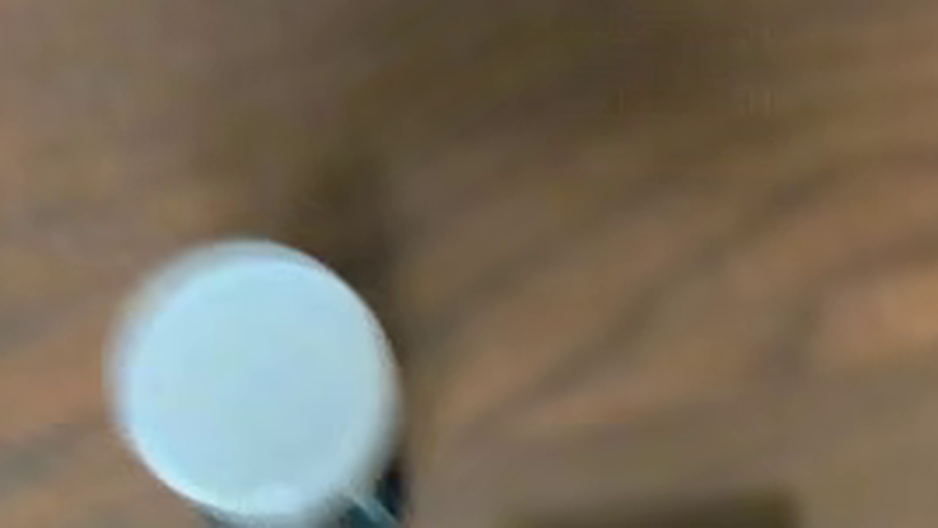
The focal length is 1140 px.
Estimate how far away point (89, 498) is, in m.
0.227
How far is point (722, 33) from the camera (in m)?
0.257
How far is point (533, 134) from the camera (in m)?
0.248
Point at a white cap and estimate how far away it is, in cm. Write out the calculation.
Pixel: (250, 358)
Opposite edges: (110, 384), (397, 384)
Apparent span = 397 - 110 = 287 px
Real span ≈ 3.1 cm
Distance = focal length · real span / apparent span = 1140 · 3.1 / 287 = 12.3 cm
